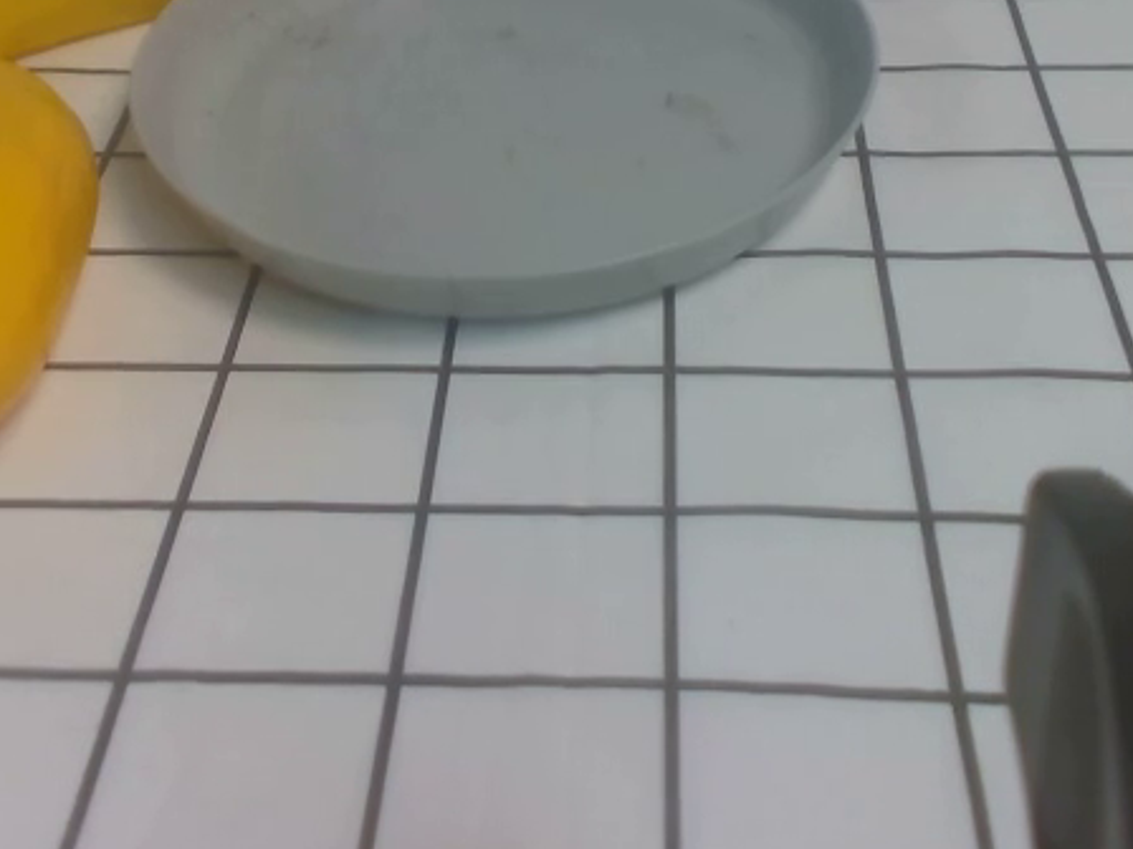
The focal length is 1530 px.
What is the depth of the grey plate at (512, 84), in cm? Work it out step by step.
Real span ≈ 18.8 cm
Edges: (132, 98), (871, 98)
Span in the image = 871 − 132 = 739 px
Distance from the camera = focal length × real span ÷ span in the image = 1530 × 18.8 ÷ 739 = 38.9 cm
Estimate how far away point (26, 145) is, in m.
0.333
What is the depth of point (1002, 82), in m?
0.416
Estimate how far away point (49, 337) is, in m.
0.315
